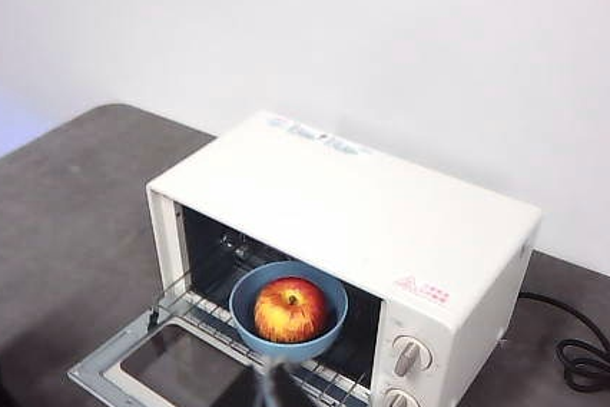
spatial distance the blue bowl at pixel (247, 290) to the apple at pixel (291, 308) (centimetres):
6.5
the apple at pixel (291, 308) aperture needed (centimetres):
7.2
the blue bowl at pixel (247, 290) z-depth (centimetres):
67.3
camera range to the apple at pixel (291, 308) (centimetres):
62.9
